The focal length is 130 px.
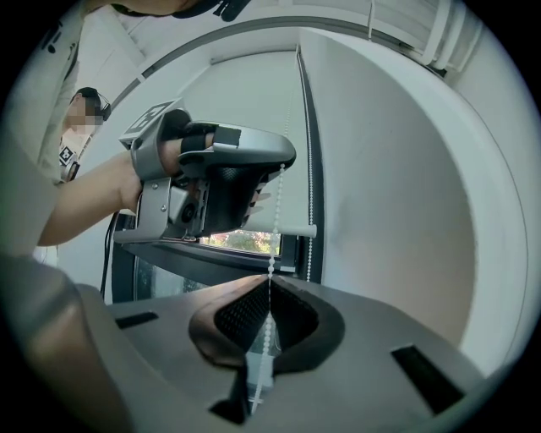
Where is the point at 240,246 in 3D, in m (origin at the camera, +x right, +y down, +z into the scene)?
(-0.084, 0.085, 0.332)

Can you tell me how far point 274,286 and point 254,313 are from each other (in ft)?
0.083

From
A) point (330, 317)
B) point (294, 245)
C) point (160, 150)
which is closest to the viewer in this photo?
point (330, 317)

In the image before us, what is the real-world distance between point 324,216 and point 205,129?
234 mm

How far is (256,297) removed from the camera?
0.081 metres

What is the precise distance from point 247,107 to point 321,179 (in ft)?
1.090

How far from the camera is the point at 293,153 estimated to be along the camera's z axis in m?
0.113

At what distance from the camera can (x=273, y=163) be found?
112 mm

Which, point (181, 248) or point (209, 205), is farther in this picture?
point (181, 248)

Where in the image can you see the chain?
(275, 221)

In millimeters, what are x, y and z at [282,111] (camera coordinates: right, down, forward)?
(32, -306, 316)

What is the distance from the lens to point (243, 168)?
0.119 metres

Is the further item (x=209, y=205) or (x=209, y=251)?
(x=209, y=251)

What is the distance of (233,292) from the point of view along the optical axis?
0.236ft

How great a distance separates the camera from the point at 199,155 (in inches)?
3.75

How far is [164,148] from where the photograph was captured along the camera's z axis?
0.093 m

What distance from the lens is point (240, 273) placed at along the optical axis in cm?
28.1

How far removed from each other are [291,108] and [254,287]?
0.443m
